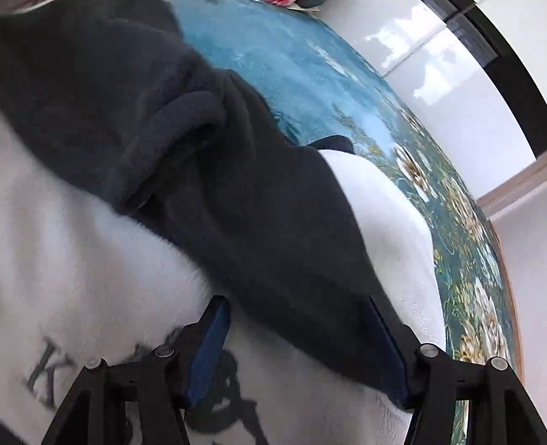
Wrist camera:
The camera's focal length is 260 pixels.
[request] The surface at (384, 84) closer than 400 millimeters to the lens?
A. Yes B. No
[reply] B.
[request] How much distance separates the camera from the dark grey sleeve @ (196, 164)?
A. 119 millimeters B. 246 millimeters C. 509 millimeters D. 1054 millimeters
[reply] A.
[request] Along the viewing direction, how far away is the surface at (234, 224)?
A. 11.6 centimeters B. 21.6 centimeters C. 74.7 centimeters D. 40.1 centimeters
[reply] A.
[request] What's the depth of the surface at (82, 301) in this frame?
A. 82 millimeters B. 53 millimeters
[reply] A.
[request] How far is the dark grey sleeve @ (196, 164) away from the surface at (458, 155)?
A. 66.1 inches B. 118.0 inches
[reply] A.
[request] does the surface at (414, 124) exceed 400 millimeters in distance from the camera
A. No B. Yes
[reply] B.
